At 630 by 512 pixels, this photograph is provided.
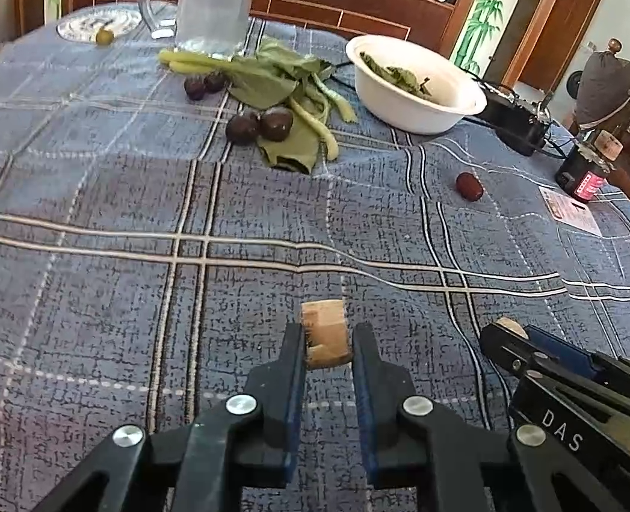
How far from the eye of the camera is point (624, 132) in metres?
2.26

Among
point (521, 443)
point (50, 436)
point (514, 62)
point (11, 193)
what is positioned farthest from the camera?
point (514, 62)

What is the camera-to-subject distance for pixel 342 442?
14.1 cm

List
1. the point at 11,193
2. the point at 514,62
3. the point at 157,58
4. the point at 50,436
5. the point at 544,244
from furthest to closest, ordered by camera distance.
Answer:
the point at 514,62, the point at 157,58, the point at 544,244, the point at 11,193, the point at 50,436

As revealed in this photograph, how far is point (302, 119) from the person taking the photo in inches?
11.52

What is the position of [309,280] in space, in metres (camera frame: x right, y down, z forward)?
(-0.003, 0.012, 0.191)

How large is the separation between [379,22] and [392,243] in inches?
35.37

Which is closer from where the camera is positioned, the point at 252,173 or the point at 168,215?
the point at 168,215

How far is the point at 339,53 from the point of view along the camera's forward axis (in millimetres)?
437

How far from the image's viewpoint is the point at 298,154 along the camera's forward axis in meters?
0.26

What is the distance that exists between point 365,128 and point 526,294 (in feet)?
0.65

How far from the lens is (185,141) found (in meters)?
0.25

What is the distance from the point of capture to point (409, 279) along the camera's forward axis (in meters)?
0.21

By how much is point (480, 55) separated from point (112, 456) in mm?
1348

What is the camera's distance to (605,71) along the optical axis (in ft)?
6.35

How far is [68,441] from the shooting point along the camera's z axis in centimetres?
10.8

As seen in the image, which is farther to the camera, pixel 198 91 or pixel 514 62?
pixel 514 62

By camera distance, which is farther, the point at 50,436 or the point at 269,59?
the point at 269,59

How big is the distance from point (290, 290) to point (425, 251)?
0.313ft

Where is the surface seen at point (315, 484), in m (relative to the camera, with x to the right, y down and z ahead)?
(0.000, 0.090, 0.126)

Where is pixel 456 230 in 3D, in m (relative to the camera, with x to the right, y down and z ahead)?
(0.101, -0.018, 0.251)

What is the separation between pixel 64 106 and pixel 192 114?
0.12m

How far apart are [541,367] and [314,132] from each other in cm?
23.3
